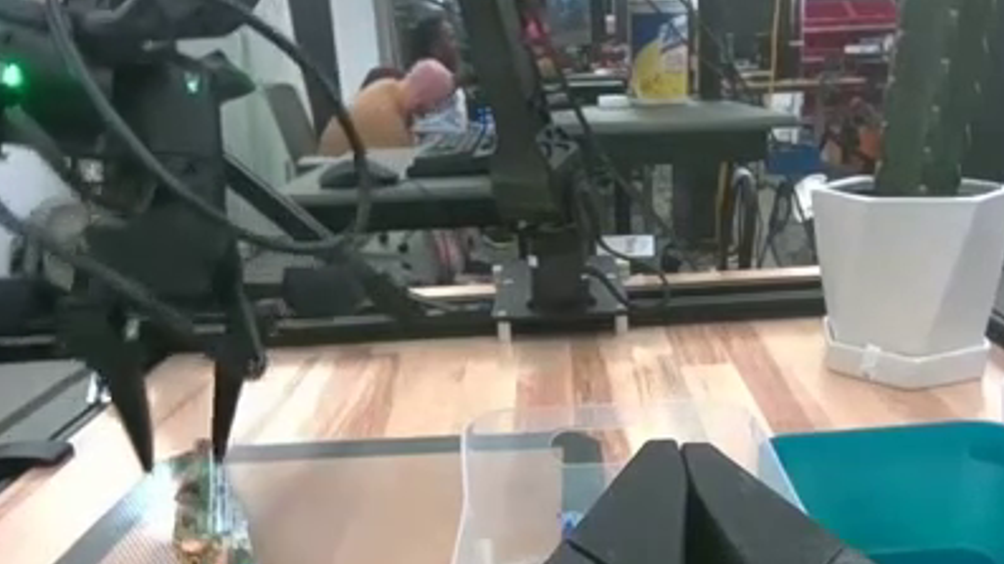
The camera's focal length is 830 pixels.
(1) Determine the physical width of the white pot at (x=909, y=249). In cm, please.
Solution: approximately 12.8 cm
